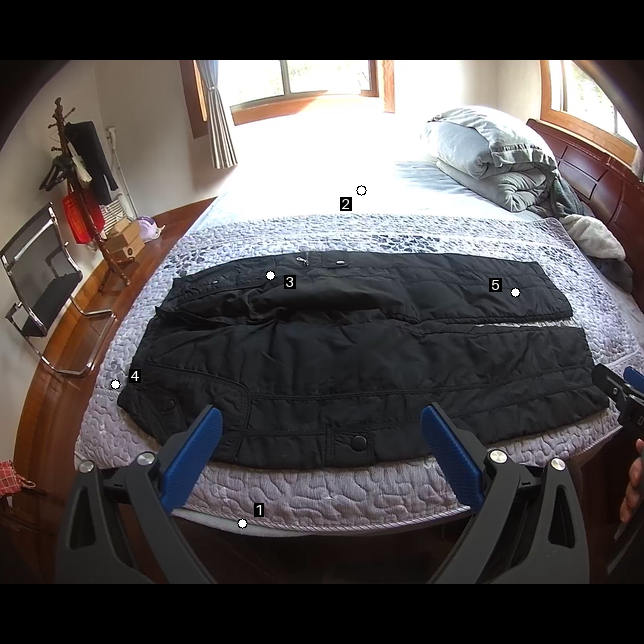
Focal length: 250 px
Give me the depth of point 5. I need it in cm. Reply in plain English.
Somewhere near 41.1 cm.
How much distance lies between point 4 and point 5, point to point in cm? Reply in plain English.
Looks like 83.8 cm.
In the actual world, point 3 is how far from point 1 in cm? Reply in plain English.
It comes to 41.2 cm.
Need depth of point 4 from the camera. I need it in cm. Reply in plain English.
Close to 33.9 cm.
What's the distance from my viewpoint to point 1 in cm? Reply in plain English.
About 23.3 cm from the camera.
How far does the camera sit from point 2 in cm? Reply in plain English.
Roughly 85.2 cm.
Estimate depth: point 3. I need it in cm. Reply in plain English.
I'd estimate 45.0 cm.
